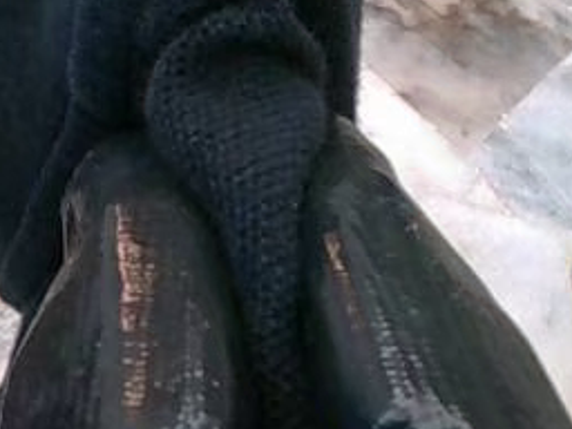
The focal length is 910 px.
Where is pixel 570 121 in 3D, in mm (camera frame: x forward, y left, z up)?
(1349, -391, 130)

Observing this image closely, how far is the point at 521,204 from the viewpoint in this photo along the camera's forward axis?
123.6 cm

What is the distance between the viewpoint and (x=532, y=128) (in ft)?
4.355

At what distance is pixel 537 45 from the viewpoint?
144.6cm

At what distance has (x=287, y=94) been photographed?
0.078 m

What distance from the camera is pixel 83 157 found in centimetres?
9.1

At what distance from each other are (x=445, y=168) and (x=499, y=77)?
21.4cm

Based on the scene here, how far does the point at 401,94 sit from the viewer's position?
4.362 feet

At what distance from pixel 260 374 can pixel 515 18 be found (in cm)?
149.0

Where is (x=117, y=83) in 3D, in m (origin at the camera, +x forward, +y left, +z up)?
(0.086, 0.016, 0.013)

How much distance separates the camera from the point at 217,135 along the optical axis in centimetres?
7.2

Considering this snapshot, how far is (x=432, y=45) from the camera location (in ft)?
4.627

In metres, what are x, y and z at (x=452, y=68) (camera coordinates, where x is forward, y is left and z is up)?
(1.384, -0.238, 0.214)

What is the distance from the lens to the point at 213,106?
7.4 centimetres
